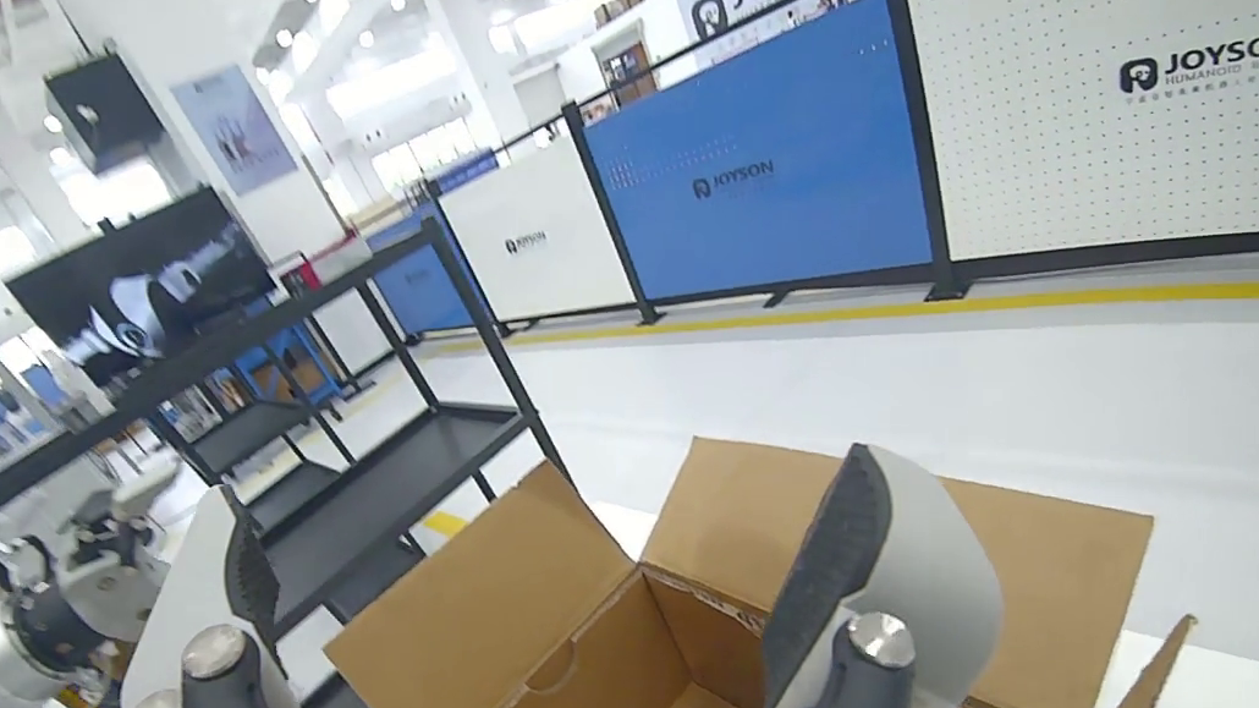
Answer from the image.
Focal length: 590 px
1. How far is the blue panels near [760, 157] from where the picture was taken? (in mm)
2447 millimeters
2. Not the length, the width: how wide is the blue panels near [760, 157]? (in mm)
996 millimeters
